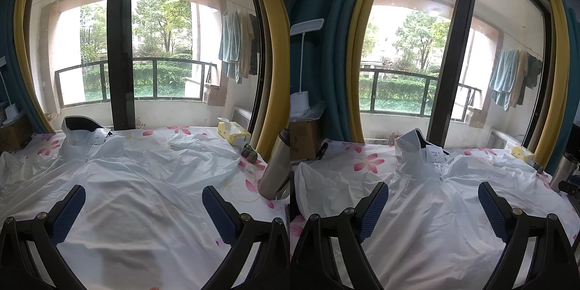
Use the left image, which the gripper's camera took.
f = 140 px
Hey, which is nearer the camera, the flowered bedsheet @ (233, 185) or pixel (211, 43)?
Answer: The flowered bedsheet @ (233, 185) is the nearer one.
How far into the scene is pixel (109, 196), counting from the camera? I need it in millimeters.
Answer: It's about 286 millimeters away.
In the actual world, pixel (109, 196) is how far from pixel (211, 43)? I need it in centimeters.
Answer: Approximately 227.8 centimeters.
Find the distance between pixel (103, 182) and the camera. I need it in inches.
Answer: Pixel (103, 182) sits about 12.7 inches away.
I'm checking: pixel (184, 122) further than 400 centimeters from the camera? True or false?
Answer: False.
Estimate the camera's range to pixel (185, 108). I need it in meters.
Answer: Approximately 1.960 meters.
